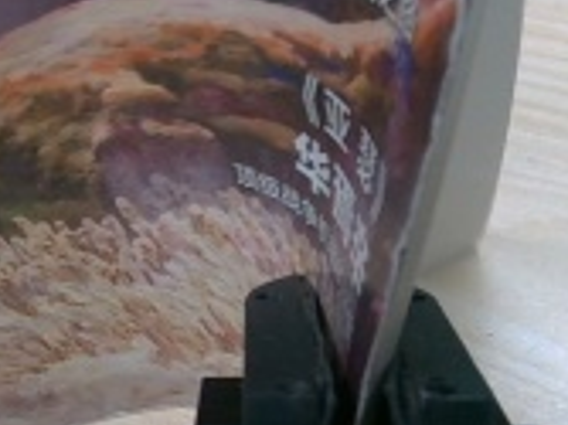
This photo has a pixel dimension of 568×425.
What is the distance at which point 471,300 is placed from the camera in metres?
0.169

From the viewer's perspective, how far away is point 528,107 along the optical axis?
0.674ft

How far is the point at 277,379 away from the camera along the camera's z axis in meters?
0.079

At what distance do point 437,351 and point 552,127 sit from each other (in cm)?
13.2

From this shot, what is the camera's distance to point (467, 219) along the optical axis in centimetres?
17.3

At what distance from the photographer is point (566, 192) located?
18.5 cm

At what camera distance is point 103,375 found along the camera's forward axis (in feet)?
0.533

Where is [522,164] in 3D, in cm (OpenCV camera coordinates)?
(6.1, -1.2, 19.2)

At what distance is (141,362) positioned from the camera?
0.162 meters

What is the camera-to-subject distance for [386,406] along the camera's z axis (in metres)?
0.081

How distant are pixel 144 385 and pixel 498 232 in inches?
3.59

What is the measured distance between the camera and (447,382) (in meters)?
0.077

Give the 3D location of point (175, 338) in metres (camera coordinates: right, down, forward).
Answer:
(-0.024, 0.028, 0.160)

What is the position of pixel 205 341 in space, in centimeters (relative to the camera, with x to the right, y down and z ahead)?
(-1.7, 2.8, 15.9)
